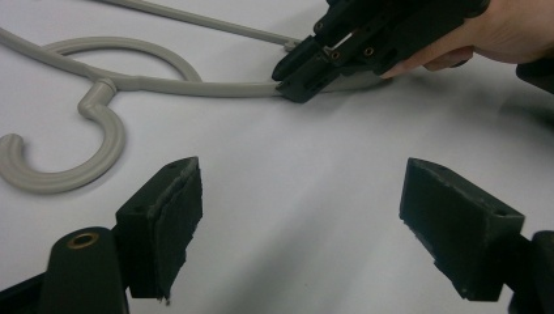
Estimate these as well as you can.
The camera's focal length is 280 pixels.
Q1. Under 8.8 cm from the camera, the hook at (107, 141)? Write 1 for yes and 0 for no.
A1. 0

Q2. camera to pixel (352, 25) distance pls
Answer in centimeters. Just the number.
A2. 17.7

Q3. So is pixel (456, 262) further from the camera than 10 cm, would you say? Write 1 for yes and 0 for no.
A3. 0

